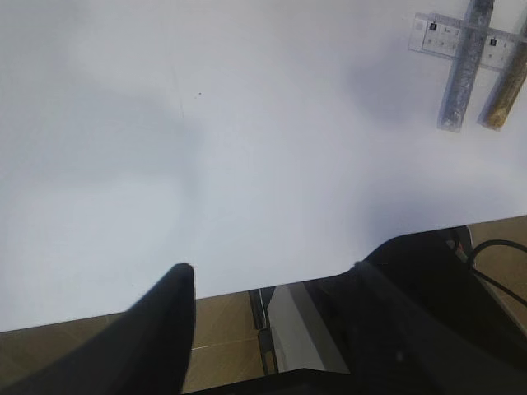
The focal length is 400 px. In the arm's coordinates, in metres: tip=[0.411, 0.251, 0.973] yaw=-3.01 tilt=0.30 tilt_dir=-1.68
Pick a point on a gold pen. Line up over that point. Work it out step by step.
Gold pen: at (505, 91)
Going straight down, the gripper lands at: (248, 205)
Offset right in the picture ≈ 0.204 m
Offset up in the picture ≈ 0.093 m
Picture right, in the arm's axes = (cos(yaw), sin(yaw)) = (cos(-3.01), sin(-3.01)) = (-0.991, -0.131)
Picture up, in the arm's axes = (-sin(yaw), cos(yaw)) = (0.131, -0.991)
Move = offset right × picture right + offset up × picture up = 0.204 × (-0.991, -0.131) + 0.093 × (0.131, -0.991) = (-0.190, -0.119) m
Target = tip + move = (0.411, 0.251) + (-0.190, -0.119) = (0.221, 0.132) m
Length of the move = √((-0.190)² + (-0.119)²) = 0.224 m
Already lined up (within 0.02 m)? 0.224 ≥ 0.02, so no
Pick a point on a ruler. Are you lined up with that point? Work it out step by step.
Ruler: at (436, 35)
Going straight down, the gripper lands at: (248, 205)
Offset right in the picture ≈ 0.148 m
Offset up in the picture ≈ 0.137 m
Picture right, in the arm's axes = (cos(yaw), sin(yaw)) = (cos(-3.01), sin(-3.01)) = (-0.991, -0.131)
Picture up, in the arm's axes = (-sin(yaw), cos(yaw)) = (0.131, -0.991)
Move = offset right × picture right + offset up × picture up = 0.148 × (-0.991, -0.131) + 0.137 × (0.131, -0.991) = (-0.129, -0.155) m
Target = tip + move = (0.411, 0.251) + (-0.129, -0.155) = (0.282, 0.096) m
Length of the move = √((-0.129)² + (-0.155)²) = 0.202 m
Lined up (within 0.02 m)? 0.202 ≥ 0.02, so no
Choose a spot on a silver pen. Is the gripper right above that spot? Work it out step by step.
Silver pen: at (464, 65)
Going straight down, the gripper lands at: (248, 205)
Offset right in the picture ≈ 0.170 m
Offset up in the picture ≈ 0.113 m
Picture right, in the arm's axes = (cos(yaw), sin(yaw)) = (cos(-3.01), sin(-3.01)) = (-0.991, -0.131)
Picture up, in the arm's axes = (-sin(yaw), cos(yaw)) = (0.131, -0.991)
Move = offset right × picture right + offset up × picture up = 0.170 × (-0.991, -0.131) + 0.113 × (0.131, -0.991) = (-0.154, -0.134) m
Target = tip + move = (0.411, 0.251) + (-0.154, -0.134) = (0.257, 0.117) m
Length of the move = √((-0.154)² + (-0.134)²) = 0.204 m
Lined up (within 0.02 m)? 0.204 ≥ 0.02, so no
